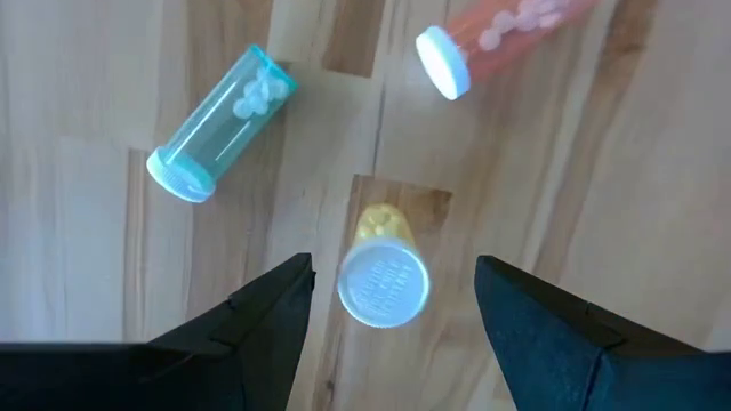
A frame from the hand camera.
side offset from the gripper to the orange-pink medicine bottle (centimeters; use signs: + is right)	2.7
planar fingertip move to the white cap seen at 440,55 (centimeters; count right and up as positive)	1.7, 6.2
